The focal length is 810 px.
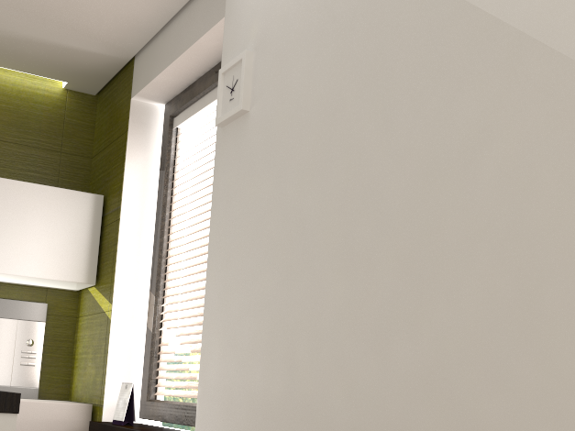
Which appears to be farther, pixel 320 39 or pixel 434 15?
pixel 320 39

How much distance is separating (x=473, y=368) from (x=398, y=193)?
1.37ft

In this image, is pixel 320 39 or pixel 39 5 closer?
pixel 320 39

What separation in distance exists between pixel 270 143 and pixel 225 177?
11.0 inches

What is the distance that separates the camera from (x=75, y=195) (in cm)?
378

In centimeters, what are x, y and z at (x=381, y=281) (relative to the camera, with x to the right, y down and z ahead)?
(19, 14, 166)

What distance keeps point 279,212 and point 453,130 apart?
656 millimetres

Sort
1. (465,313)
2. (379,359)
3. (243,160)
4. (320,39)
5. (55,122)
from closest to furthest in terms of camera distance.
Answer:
1. (465,313)
2. (379,359)
3. (320,39)
4. (243,160)
5. (55,122)

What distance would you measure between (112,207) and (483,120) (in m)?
2.56

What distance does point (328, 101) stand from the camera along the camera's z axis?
6.43 ft

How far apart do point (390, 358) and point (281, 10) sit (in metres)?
1.09

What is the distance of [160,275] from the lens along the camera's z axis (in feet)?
11.7

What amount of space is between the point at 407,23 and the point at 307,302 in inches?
25.8

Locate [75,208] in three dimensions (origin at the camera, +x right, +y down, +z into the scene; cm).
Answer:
(-99, -3, 377)

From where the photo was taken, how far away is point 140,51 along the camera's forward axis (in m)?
3.73

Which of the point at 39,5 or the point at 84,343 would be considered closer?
the point at 39,5

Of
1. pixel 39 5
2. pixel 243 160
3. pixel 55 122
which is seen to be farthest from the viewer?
pixel 55 122

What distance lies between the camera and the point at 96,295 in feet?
12.4

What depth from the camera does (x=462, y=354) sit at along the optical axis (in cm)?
142

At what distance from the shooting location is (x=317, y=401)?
1.79 meters

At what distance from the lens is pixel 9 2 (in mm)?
3284

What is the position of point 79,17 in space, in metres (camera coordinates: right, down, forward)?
(-0.86, -0.82, 3.40)

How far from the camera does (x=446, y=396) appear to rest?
1.44 meters
